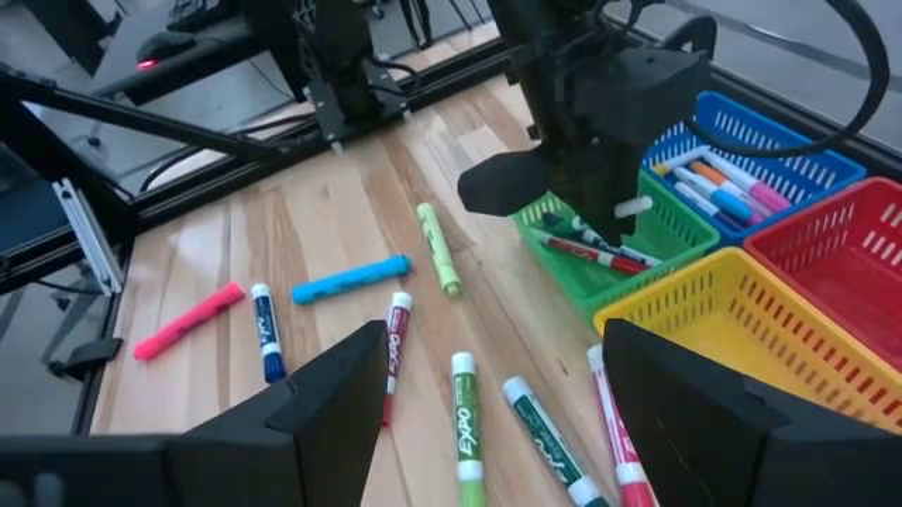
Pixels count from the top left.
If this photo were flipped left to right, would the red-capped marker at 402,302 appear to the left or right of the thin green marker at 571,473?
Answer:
Right
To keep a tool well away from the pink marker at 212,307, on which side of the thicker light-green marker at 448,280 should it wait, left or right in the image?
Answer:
Right
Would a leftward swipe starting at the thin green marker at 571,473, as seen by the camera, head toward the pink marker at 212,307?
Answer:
Yes
